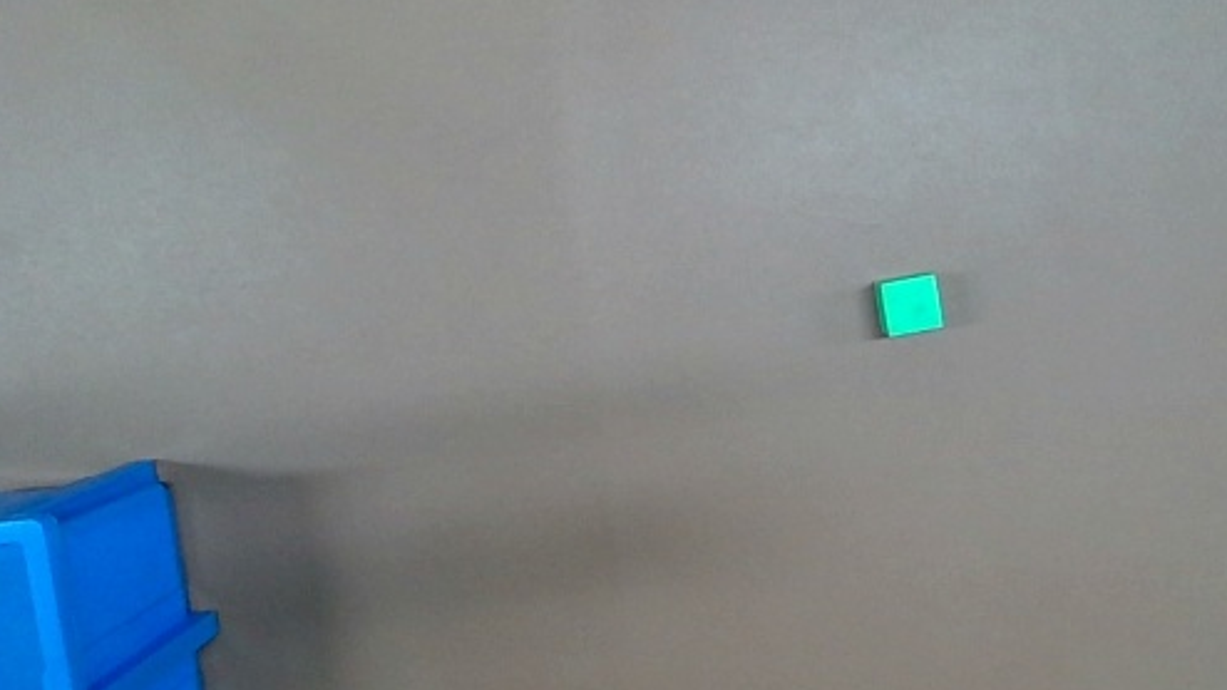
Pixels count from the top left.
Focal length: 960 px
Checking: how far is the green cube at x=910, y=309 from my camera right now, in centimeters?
61.6 cm
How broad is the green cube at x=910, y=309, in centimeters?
4.3 cm
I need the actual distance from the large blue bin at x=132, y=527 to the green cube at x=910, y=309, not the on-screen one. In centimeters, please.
53.3 cm
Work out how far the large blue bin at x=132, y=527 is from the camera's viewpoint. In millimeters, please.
635 mm
